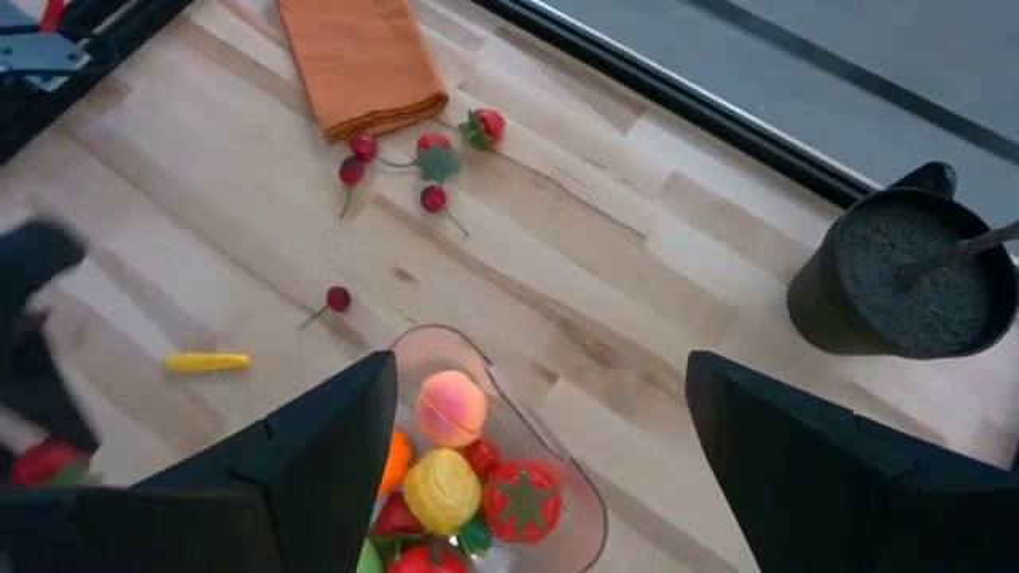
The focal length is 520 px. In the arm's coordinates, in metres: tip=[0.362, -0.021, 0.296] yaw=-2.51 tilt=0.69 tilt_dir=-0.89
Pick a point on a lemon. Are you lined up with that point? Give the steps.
Lemon: pixel (440, 483)
Going straight down, the gripper lands at: (535, 436)
Error right in the image ≈ -0.064 m
Error up in the image ≈ -0.031 m
Image right, in the arm's axes = (cos(yaw), sin(yaw)) = (cos(-2.51), sin(-2.51)) = (-0.807, -0.590)
Image up, in the arm's axes = (-sin(yaw), cos(yaw)) = (0.590, -0.807)
Move = error right · image right + error up · image up = -0.064 · (-0.807, -0.590) + (-0.031) · (0.590, -0.807) = (0.033, 0.063) m
New position = tip + move = (0.362, -0.021) + (0.033, 0.063) = (0.395, 0.042) m
Distance to move = √(0.033² + 0.063²) = 0.071 m
Lined up (within 0.02 m)? 0.071 ≥ 0.02, so no
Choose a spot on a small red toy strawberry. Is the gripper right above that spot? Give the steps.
Small red toy strawberry: pixel (483, 128)
Going straight down, the gripper lands at: (535, 436)
Error right in the image ≈ -0.043 m
Error up in the image ≈ 0.260 m
Image right, in the arm's axes = (cos(yaw), sin(yaw)) = (cos(-2.51), sin(-2.51)) = (-0.807, -0.590)
Image up, in the arm's axes = (-sin(yaw), cos(yaw)) = (0.590, -0.807)
Move = error right · image right + error up · image up = -0.043 · (-0.807, -0.590) + 0.260 · (0.590, -0.807) = (0.188, -0.184) m
New position = tip + move = (0.362, -0.021) + (0.188, -0.184) = (0.550, -0.205) m
Distance to move = √(0.188² + (-0.184)²) = 0.263 m
Lined up (within 0.02 m)? 0.263 ≥ 0.02, so no
